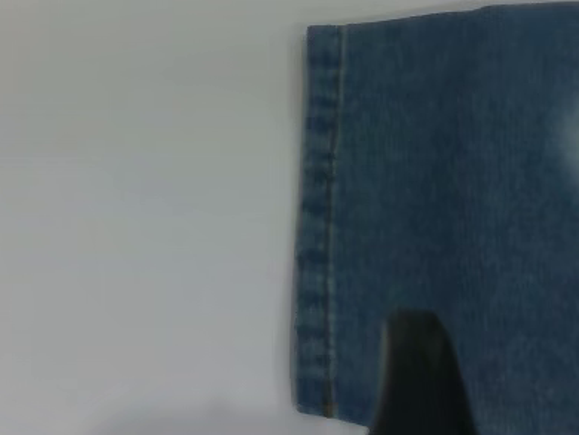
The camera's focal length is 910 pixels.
**How far from the camera would you say the spot at pixel (374, 58) is?**
Around 44.4 cm.

**Work out whether the spot at pixel (336, 24) or the spot at pixel (28, 419) is the more distant one.**
My answer is the spot at pixel (336, 24).

**Give me the direct distance from the spot at pixel (368, 40) to the spot at pixel (28, 419).**
I'd say 23.6 cm.

**What is the depth value of the spot at pixel (210, 365)?**
I'd say 39.8 cm.

**Estimate how far from the lens the spot at pixel (368, 40) is.**
Estimated at 44.8 cm.

